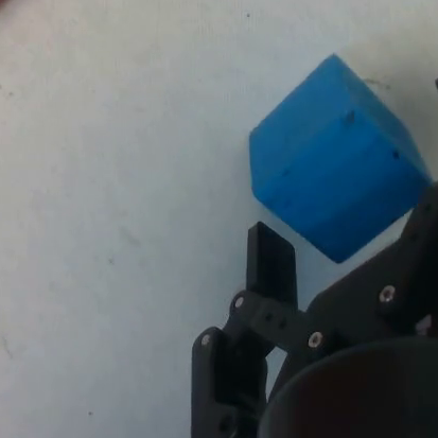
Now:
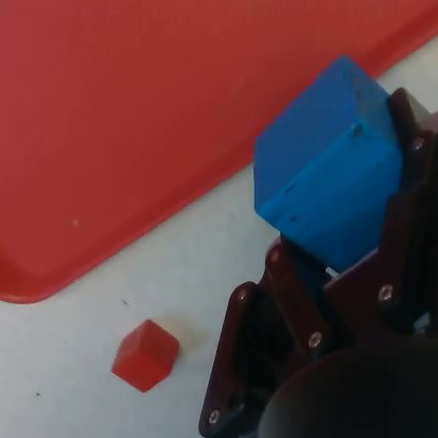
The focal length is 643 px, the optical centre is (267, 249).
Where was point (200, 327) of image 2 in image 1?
out of view
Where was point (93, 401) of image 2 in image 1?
out of view
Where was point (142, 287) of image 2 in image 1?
out of view
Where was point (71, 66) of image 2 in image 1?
out of view
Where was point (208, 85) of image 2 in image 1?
out of view
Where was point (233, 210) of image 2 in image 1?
out of view
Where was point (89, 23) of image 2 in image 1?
out of view
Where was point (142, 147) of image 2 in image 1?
out of view
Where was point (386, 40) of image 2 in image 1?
out of view
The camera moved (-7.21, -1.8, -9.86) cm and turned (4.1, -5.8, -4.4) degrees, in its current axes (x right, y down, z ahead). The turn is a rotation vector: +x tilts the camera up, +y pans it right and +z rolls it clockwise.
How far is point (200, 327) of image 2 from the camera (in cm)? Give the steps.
Match in image 1: out of view, so can't triangulate
Estimated depth ≈ 42.6 cm
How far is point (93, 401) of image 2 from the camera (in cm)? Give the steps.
Match in image 1: out of view, so can't triangulate
Estimated depth ≈ 47.1 cm
